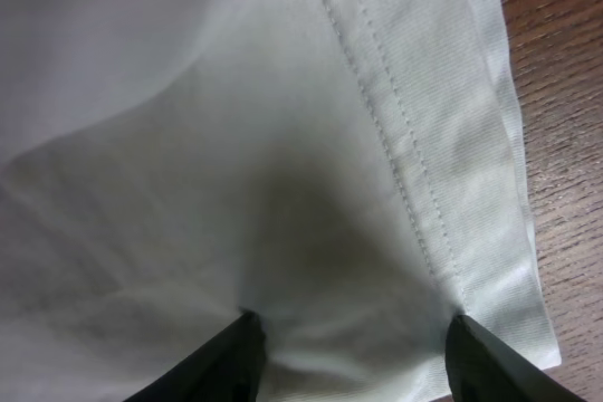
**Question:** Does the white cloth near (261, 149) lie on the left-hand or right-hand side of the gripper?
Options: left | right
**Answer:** left

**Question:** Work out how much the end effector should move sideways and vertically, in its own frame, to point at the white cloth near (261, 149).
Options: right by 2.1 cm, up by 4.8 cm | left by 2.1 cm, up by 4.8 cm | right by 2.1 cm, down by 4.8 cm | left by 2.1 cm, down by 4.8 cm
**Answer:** left by 2.1 cm, up by 4.8 cm

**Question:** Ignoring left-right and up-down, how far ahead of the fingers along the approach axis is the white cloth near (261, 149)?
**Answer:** 0.7 cm

